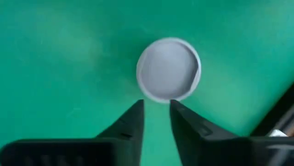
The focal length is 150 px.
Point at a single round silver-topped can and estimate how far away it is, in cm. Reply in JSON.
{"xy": [169, 76], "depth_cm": 16.0}
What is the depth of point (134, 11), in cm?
17.2
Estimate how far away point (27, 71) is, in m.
0.183
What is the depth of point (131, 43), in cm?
17.9
